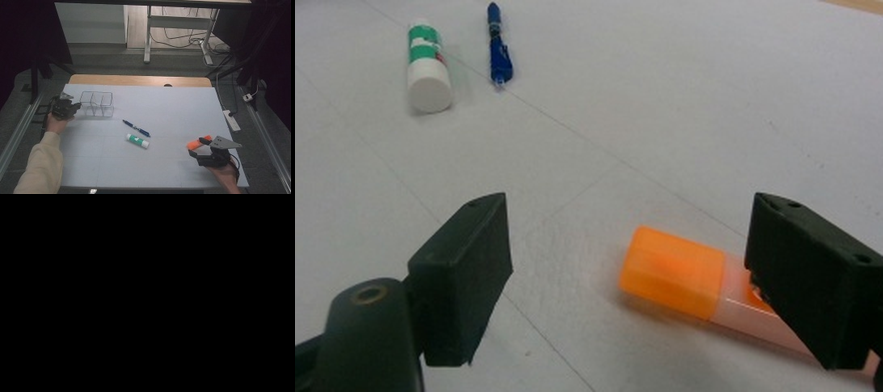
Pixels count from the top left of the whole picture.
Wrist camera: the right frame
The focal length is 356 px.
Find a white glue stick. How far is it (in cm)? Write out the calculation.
Location: (428, 61)
Opposite edges: (408, 70), (445, 65)
Apparent size = sqrt((445 - 408)**2 + (70 - 65)**2) = 37 px
True size ~ 2.3 cm
Distance = focal length * true size / apparent size = 356 * 2.3 / 37 = 22.1 cm
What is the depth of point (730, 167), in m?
0.19
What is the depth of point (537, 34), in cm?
30.3
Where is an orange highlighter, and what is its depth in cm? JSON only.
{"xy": [684, 283], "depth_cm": 12.9}
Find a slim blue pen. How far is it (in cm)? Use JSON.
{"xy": [498, 39], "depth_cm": 27.6}
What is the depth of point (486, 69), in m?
0.27
